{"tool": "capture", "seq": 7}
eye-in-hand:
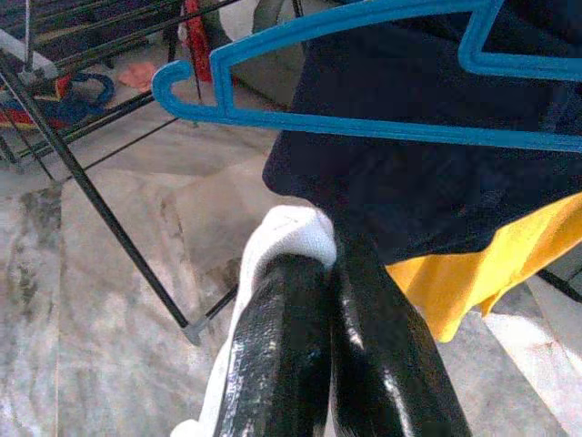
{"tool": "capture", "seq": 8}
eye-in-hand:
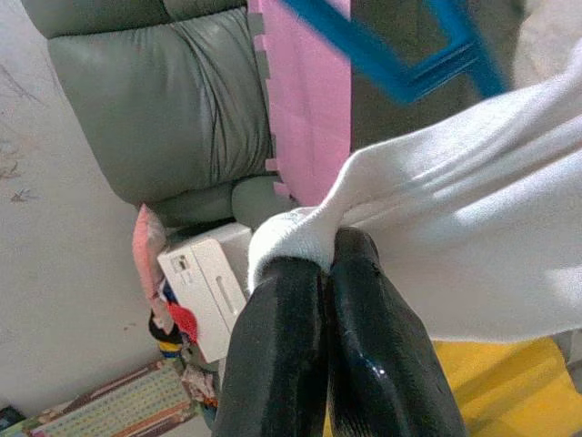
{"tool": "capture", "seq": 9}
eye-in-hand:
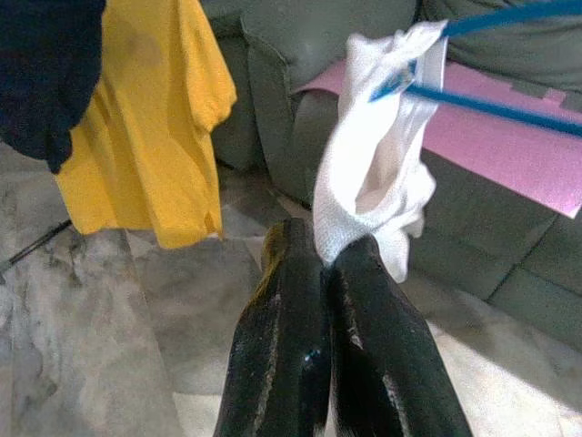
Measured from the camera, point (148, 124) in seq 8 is 95 centimetres away.
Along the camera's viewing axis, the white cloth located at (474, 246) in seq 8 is 11 centimetres out.
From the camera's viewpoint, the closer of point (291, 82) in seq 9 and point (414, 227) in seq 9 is point (414, 227) in seq 9.
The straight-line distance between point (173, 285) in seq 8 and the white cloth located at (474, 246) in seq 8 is 90 centimetres.
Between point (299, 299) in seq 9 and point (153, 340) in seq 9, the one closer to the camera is point (299, 299) in seq 9.
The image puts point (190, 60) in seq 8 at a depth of 95 centimetres.
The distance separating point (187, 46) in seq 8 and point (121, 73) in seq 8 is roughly 18 centimetres.
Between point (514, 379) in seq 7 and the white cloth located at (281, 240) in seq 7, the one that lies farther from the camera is point (514, 379) in seq 7.
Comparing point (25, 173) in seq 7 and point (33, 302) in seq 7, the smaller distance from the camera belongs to point (33, 302) in seq 7.
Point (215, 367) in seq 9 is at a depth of 78 centimetres.
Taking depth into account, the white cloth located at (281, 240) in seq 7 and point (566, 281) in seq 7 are 97 centimetres apart.
